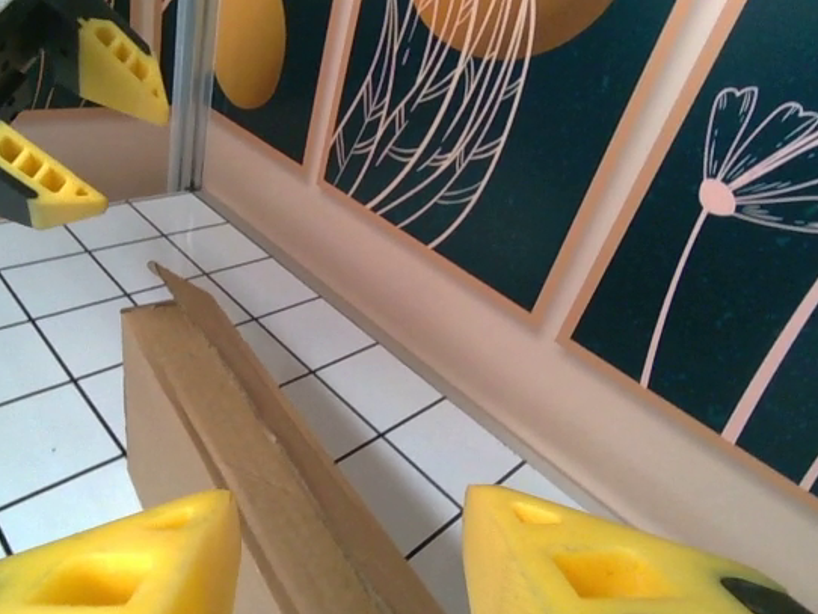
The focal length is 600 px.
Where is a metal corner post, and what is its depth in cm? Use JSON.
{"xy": [195, 52], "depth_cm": 82.4}
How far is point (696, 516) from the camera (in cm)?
49.5
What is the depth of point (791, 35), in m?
0.38
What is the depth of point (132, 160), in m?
0.86
